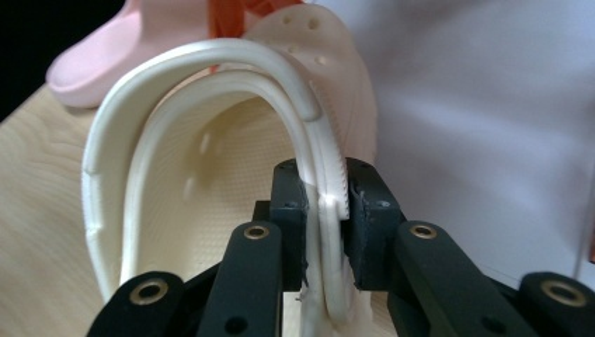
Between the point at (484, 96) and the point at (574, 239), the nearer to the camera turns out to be the point at (574, 239).
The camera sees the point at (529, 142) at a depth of 6.7 in.
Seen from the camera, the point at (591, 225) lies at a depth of 5.7 in.
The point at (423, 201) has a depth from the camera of 6.7 in.
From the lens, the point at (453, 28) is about 9.1 in away.
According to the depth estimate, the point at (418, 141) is 7.5 in from the camera.
